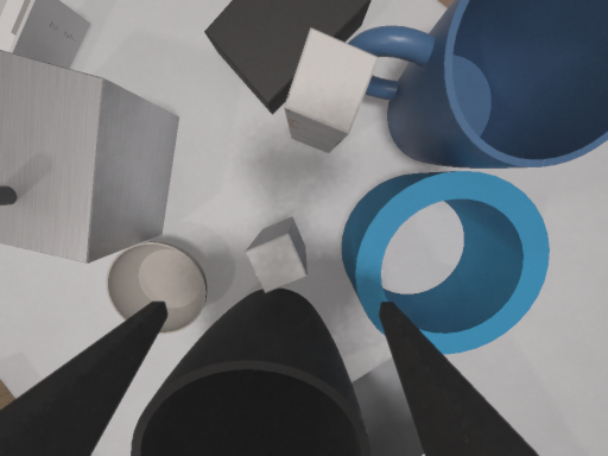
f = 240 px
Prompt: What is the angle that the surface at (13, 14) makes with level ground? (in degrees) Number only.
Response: 0

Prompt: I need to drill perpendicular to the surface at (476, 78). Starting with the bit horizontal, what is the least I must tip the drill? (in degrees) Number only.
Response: 89

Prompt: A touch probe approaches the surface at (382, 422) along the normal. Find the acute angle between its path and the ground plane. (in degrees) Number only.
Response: 0

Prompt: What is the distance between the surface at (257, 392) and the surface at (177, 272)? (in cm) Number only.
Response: 10

